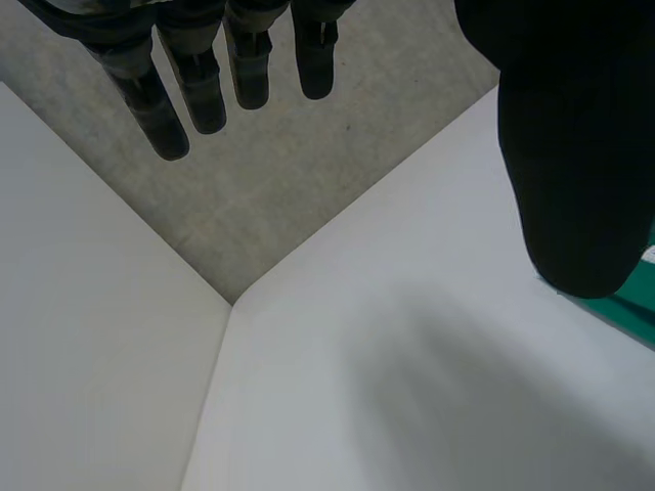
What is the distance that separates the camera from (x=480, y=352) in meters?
0.233

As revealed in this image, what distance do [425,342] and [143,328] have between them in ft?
1.135

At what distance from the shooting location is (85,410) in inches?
13.15

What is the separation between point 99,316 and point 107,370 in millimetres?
70

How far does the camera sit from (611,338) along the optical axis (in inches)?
7.30

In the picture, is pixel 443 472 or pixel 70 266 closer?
pixel 443 472

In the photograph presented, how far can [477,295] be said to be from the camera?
10.74 inches

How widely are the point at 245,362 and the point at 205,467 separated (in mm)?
130

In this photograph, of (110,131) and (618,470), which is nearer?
(618,470)

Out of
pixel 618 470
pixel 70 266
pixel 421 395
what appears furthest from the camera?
pixel 70 266

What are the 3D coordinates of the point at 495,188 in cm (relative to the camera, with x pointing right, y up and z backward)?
(15.7, 5.7, -37.5)

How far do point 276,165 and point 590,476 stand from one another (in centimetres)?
59.0

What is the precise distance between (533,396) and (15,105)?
71.3cm

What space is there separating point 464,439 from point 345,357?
13.7 centimetres

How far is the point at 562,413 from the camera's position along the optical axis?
17.4 centimetres

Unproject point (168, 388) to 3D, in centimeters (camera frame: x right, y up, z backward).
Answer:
(-17.5, -15.2, -43.6)

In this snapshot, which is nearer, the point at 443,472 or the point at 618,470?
the point at 618,470

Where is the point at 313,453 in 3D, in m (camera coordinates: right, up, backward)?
(-0.010, -0.133, -0.259)

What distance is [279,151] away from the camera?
2.156 feet

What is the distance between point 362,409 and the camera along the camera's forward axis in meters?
0.261

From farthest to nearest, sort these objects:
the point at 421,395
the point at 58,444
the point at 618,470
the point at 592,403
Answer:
the point at 58,444, the point at 421,395, the point at 592,403, the point at 618,470

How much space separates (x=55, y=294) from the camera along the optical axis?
394 mm

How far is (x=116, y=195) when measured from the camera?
2.075 ft
